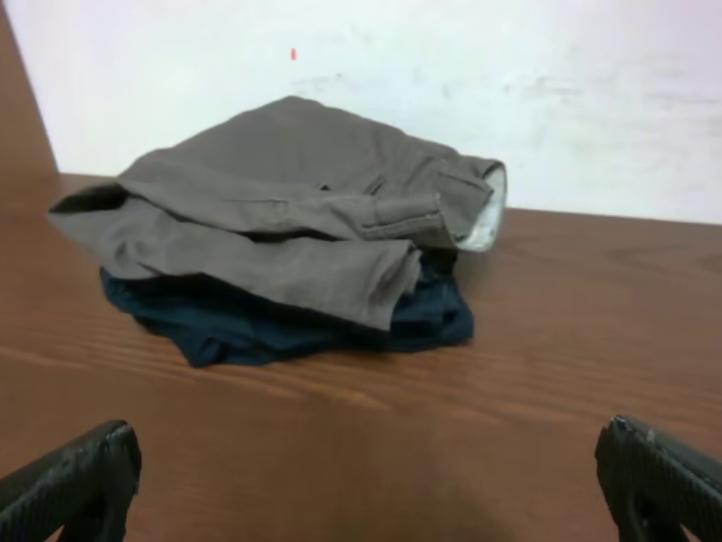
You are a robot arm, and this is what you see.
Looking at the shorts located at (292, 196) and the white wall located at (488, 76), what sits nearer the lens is the shorts.
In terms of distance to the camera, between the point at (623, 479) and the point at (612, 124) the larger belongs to the point at (612, 124).
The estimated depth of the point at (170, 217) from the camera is 30.9cm.
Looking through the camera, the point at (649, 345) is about 37.8cm away.
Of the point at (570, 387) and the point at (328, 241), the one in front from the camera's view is the point at (328, 241).
